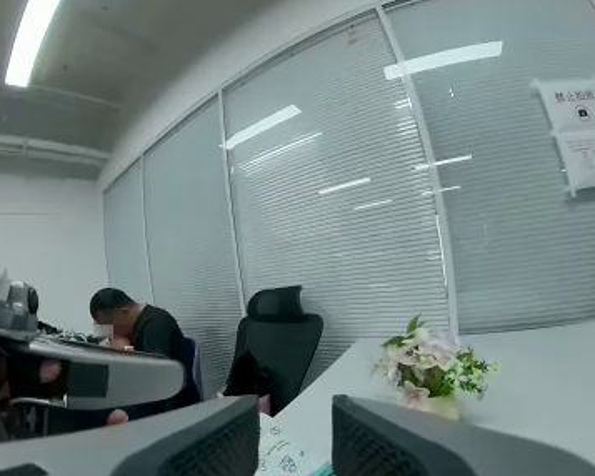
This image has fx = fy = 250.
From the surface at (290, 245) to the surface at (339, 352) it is 0.58 metres.
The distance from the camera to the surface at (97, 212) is 2.63 metres.
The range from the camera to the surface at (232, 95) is 1.59 metres.
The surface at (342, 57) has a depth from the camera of 1.21 metres.
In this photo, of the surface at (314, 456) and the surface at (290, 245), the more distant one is the surface at (290, 245).
